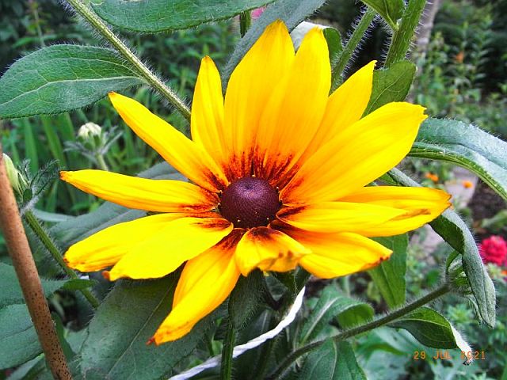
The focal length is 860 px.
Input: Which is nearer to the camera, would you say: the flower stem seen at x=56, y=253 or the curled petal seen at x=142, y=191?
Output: the curled petal
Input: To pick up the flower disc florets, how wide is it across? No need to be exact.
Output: ~0.02m
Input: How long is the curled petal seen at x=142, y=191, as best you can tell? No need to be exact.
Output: ~0.04m
